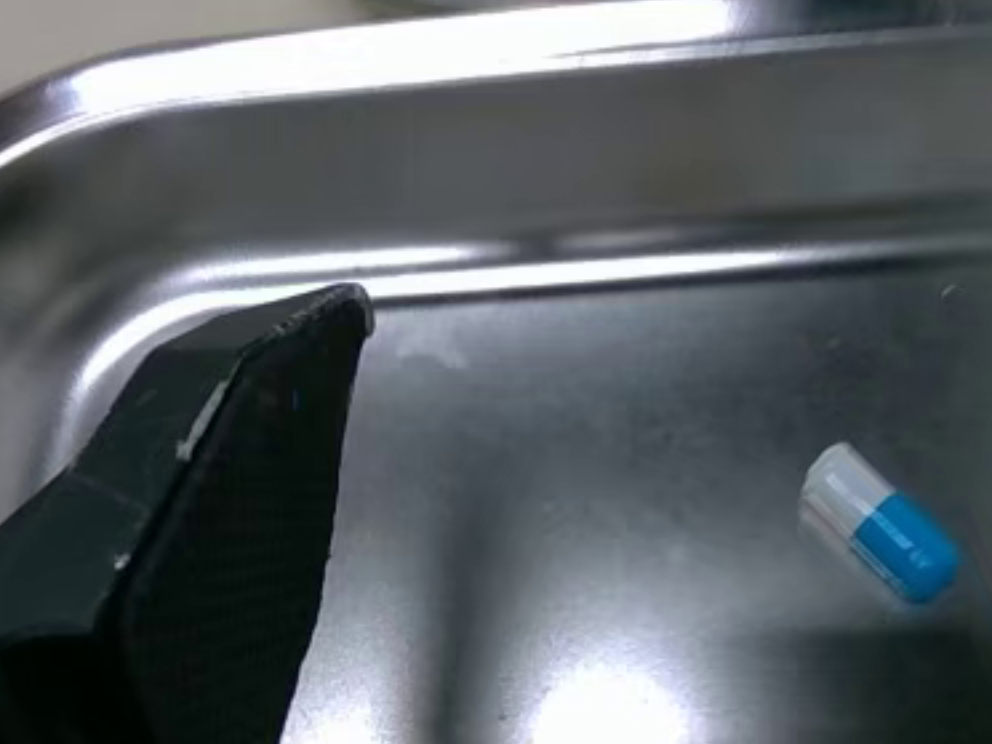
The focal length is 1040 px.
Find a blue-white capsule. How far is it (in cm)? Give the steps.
Position in the image: (881, 521)
Edge pixels: (816, 460), (944, 588)
Apparent span = √((944 − 816)² + (588 − 460)²) = 181 px
Real span ≈ 2.0 cm
Distance from the camera = focal length × real span ÷ apparent span = 1040 × 2.0 ÷ 181 = 11.5 cm
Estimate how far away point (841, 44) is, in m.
0.131
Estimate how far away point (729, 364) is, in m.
0.134
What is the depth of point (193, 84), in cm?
13.4
